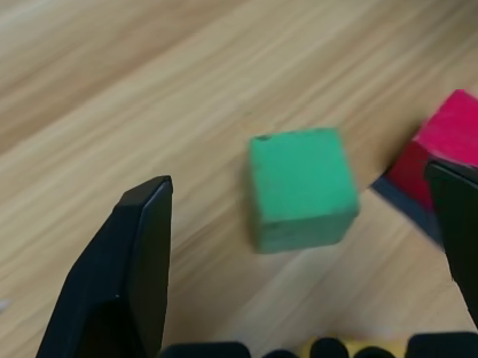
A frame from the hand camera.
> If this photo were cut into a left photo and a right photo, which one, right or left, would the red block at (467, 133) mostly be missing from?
Left
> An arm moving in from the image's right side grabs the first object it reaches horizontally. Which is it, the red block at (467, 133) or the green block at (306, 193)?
The red block
